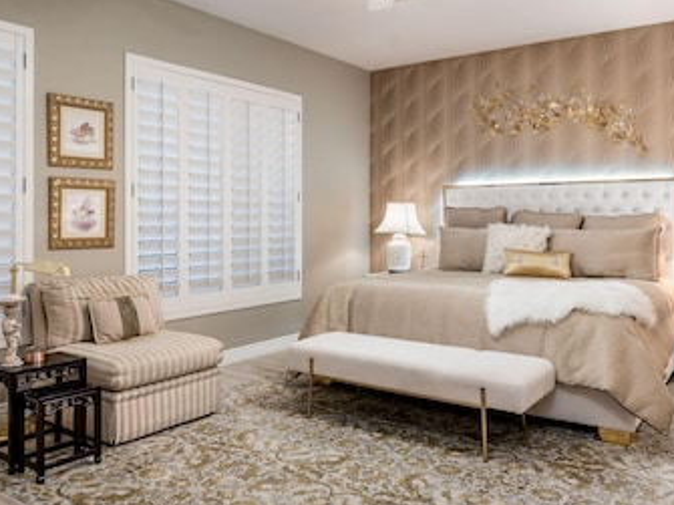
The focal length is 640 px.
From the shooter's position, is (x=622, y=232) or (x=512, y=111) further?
(x=512, y=111)

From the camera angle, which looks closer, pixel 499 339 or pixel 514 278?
pixel 499 339

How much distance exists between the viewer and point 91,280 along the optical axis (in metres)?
3.79

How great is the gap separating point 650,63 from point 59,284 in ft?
15.4

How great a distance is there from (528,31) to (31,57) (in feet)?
12.3

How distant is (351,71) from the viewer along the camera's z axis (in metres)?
6.54

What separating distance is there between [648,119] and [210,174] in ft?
11.5

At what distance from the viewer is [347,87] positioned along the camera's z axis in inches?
255

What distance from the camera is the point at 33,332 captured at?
3626 millimetres

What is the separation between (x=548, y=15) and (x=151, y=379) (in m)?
3.89

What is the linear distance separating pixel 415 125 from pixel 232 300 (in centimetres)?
271

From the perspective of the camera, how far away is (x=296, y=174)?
19.1ft

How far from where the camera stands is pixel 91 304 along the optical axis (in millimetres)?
3534

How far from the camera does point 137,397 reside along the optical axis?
3261 millimetres

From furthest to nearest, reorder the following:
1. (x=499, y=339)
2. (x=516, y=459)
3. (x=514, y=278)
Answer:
(x=514, y=278), (x=499, y=339), (x=516, y=459)

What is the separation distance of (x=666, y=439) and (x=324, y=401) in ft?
6.34

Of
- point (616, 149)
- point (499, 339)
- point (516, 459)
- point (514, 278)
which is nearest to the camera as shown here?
point (516, 459)

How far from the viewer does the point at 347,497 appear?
2.60 m

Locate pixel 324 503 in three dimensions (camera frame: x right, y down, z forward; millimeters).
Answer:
(-49, 1021, 2545)

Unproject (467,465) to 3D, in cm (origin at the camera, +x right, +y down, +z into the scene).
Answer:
(61, 100, 297)

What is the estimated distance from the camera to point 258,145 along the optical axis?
538 cm

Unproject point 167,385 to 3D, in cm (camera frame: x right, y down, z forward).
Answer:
(-91, 72, 342)

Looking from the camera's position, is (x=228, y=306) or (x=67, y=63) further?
(x=228, y=306)
